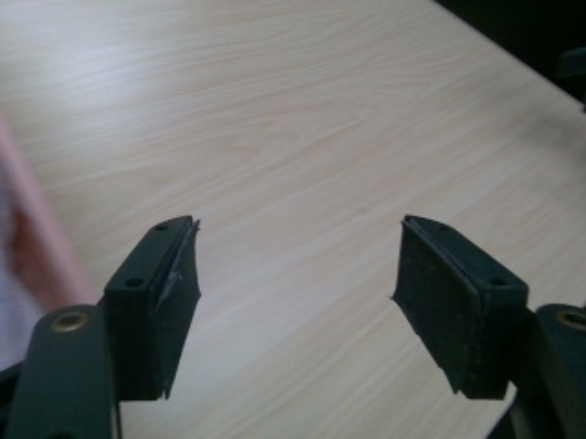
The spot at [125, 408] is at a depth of 7.3 inches.
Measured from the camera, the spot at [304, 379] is 8.6 inches away.
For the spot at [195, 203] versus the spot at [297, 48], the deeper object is the spot at [297, 48].
